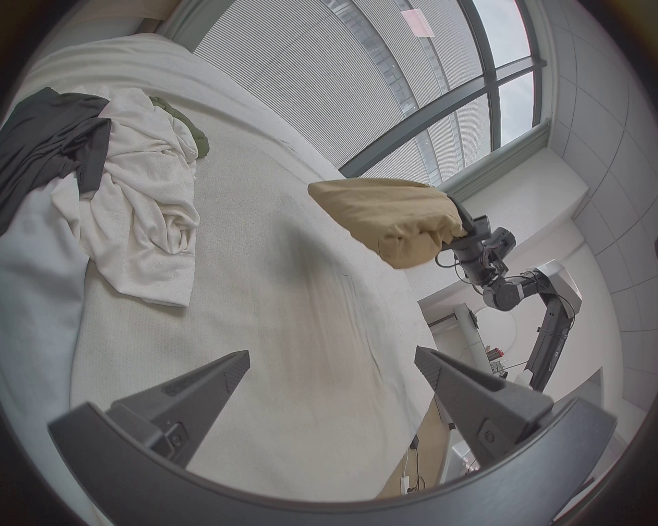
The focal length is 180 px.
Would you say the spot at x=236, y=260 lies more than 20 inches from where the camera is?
no
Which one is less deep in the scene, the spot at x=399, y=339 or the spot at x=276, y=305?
the spot at x=276, y=305
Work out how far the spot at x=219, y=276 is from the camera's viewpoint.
7.3 inches
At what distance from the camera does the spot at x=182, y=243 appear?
5.9 inches
